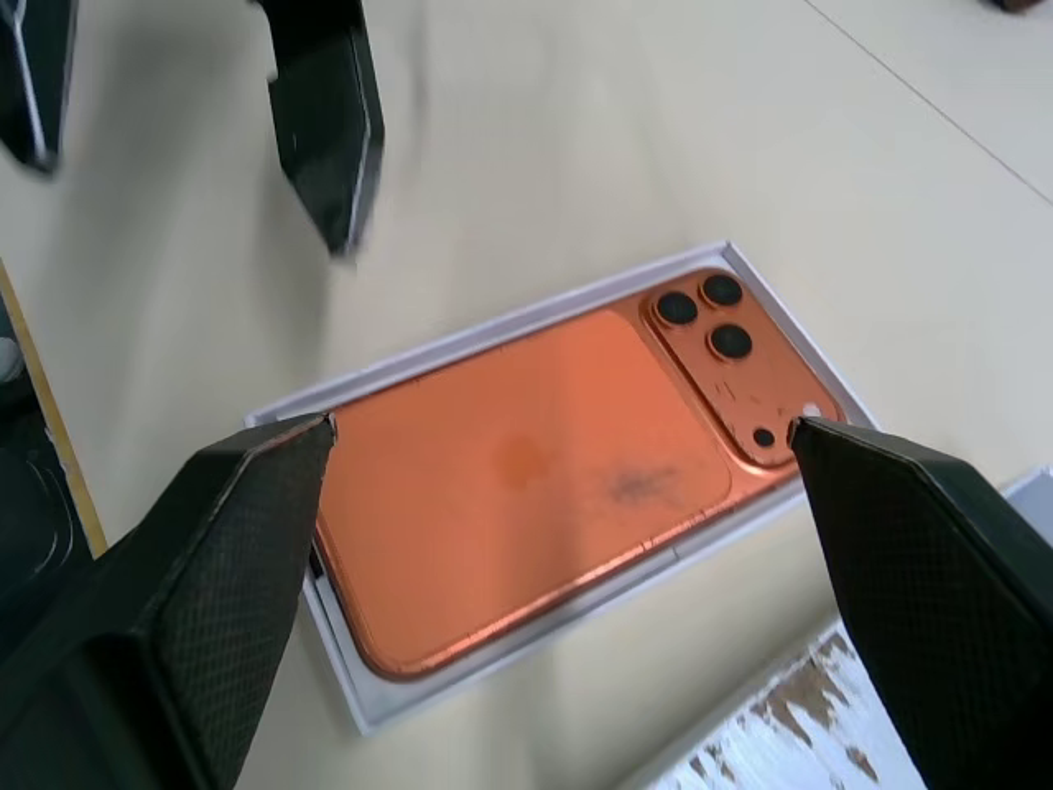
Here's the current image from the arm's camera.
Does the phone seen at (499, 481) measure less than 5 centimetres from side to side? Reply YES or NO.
NO
